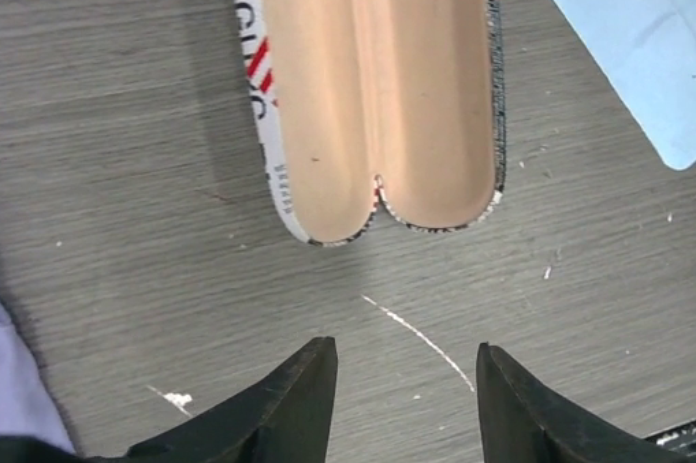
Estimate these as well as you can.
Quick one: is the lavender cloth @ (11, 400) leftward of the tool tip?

yes

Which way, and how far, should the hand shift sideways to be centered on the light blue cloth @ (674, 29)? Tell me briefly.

13.7 centimetres to the right.

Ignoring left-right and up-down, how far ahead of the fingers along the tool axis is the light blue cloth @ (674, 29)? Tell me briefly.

Looks like 19.6 centimetres.

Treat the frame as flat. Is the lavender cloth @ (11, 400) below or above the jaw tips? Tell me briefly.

In the frame, the lavender cloth @ (11, 400) is below the jaw tips.

